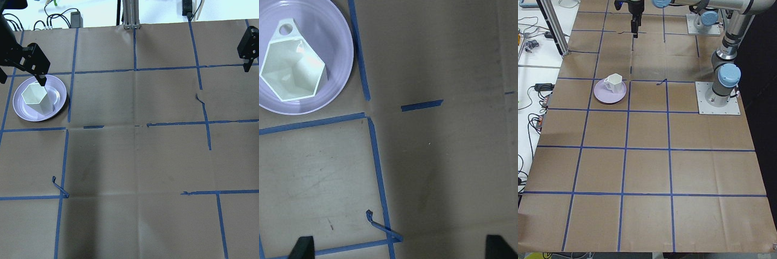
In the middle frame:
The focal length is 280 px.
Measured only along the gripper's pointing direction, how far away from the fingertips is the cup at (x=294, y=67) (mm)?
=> The cup at (x=294, y=67) is 290mm ahead.
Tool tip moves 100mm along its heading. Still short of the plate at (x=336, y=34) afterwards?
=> Yes.
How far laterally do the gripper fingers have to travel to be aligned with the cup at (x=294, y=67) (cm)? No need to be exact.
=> It comes to 15cm to the left.
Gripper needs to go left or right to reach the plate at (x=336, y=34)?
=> Pretty sure it's left.
